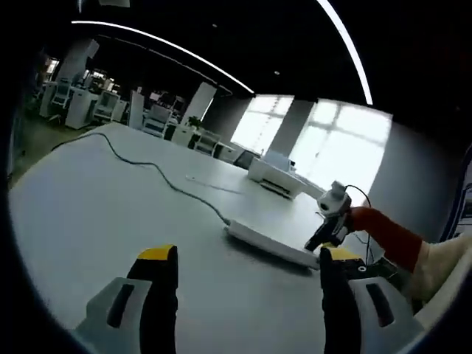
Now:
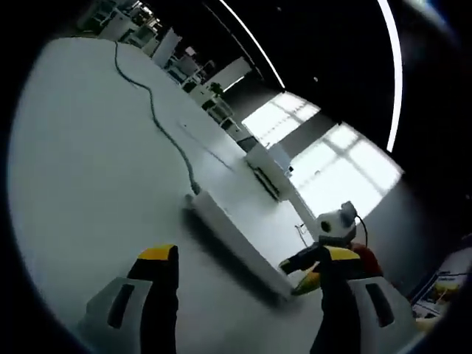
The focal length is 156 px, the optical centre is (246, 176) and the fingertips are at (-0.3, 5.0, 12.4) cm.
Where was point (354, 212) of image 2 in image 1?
[341, 188]
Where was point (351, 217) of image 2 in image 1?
[340, 193]
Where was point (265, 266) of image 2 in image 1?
[292, 251]
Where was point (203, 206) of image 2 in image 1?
[236, 229]
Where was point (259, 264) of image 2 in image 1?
[287, 251]
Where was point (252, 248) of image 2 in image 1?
[279, 243]
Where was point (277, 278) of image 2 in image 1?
[303, 256]
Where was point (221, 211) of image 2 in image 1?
[250, 228]
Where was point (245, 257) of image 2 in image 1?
[275, 250]
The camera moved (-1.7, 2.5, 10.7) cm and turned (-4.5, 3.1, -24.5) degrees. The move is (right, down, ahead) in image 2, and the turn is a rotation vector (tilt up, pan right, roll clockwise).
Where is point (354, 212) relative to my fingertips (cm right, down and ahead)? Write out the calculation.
Match in image 1: (341, 188)
Lens distortion: too large to triangulate
Depth ≈ 24.4 cm
Right of the camera ≈ 21.1 cm
Down from the camera ≈ 7.1 cm
From the fingertips = (right, down, depth) - fingertips = (21.1, 7.1, 24.4) - (-0.3, 5.0, 12.4) = (21.4, 2.1, 12.0) cm
Between the fingers? no
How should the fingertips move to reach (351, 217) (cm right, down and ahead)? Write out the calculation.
Match in image 1: (340, 193)
Lens distortion: too large to triangulate
Depth ≈ 23.9 cm
Right of the camera ≈ 20.0 cm
Down from the camera ≈ 7.9 cm
From the fingertips = (right, down, depth) - fingertips = (20.0, 7.9, 23.9) - (-0.3, 5.0, 12.4) = (20.3, 2.9, 11.5) cm
Between the fingers? no
